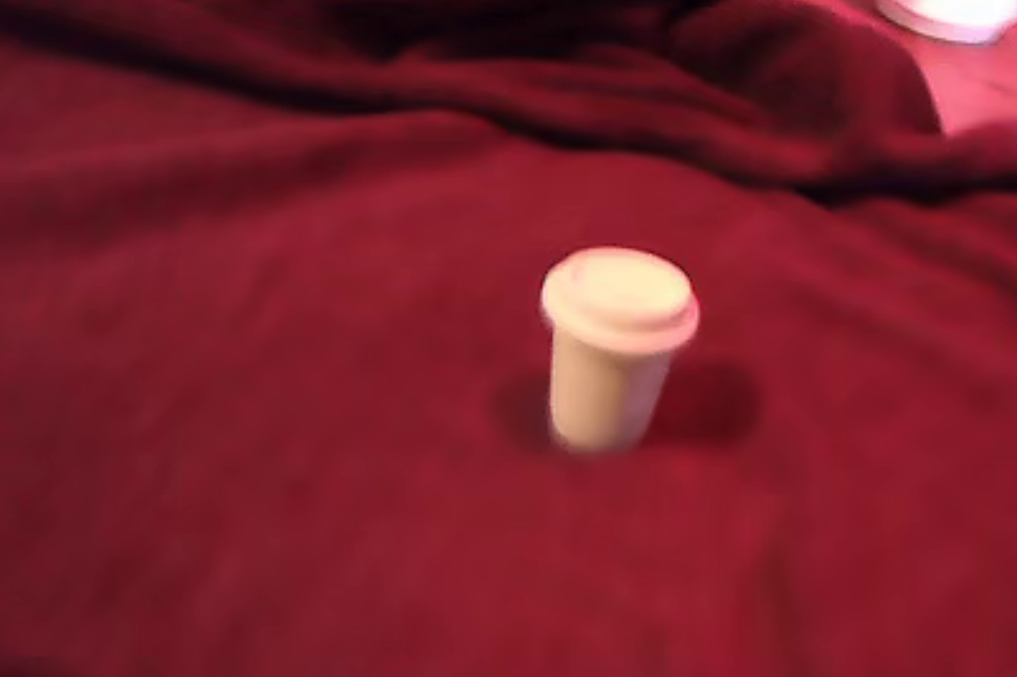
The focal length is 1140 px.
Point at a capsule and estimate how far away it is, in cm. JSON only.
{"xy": [612, 346], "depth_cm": 25.0}
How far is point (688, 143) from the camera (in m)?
0.400
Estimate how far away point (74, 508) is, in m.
0.229
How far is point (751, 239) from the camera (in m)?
0.370
